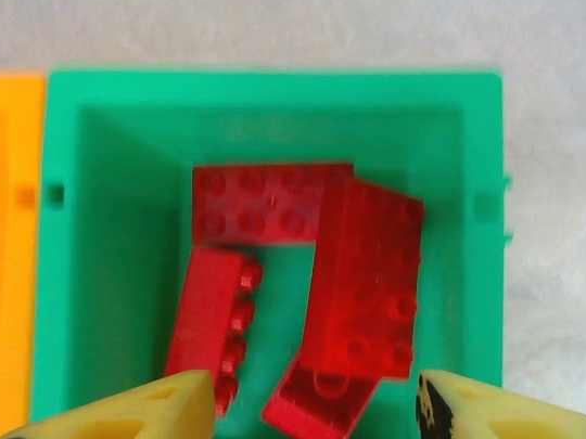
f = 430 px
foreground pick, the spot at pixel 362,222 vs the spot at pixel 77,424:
spot at pixel 77,424
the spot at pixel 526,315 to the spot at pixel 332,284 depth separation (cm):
4
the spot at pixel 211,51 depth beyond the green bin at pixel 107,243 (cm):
7
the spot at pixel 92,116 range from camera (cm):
12
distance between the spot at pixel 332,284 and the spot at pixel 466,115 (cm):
6
